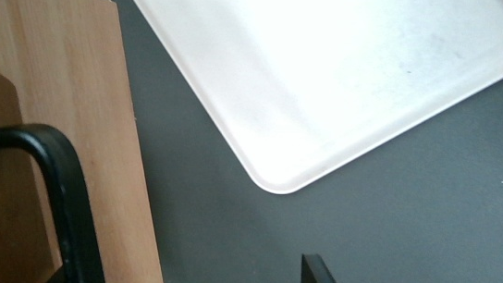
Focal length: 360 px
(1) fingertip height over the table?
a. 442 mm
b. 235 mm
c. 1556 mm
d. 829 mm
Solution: b. 235 mm
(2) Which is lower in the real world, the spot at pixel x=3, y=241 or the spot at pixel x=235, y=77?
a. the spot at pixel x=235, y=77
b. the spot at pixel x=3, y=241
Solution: a. the spot at pixel x=235, y=77
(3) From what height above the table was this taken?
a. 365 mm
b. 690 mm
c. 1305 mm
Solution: a. 365 mm
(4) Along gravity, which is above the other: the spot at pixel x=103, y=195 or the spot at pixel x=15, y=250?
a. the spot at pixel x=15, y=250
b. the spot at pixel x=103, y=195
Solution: a. the spot at pixel x=15, y=250
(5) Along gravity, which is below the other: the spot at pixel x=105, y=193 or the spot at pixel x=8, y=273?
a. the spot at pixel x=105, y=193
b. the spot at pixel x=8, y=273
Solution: a. the spot at pixel x=105, y=193
